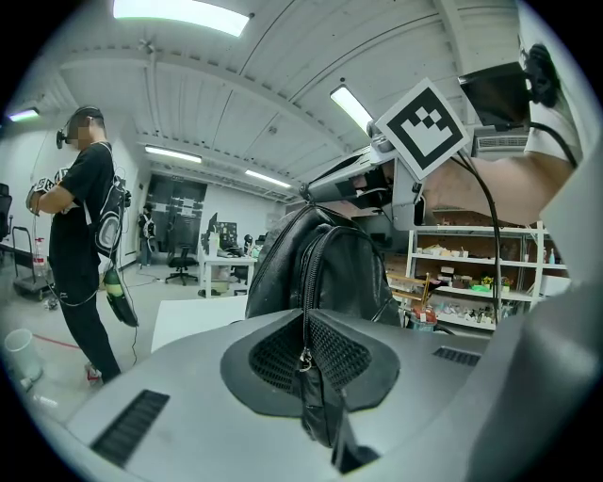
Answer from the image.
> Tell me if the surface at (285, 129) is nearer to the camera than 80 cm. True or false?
False
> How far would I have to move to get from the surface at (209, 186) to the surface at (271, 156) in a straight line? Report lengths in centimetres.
218.8 cm
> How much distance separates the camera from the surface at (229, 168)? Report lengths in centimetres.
321.2 cm
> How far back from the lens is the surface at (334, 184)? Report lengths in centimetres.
15.9 cm
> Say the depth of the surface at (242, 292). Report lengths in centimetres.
232.0 cm
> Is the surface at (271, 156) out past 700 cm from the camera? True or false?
False
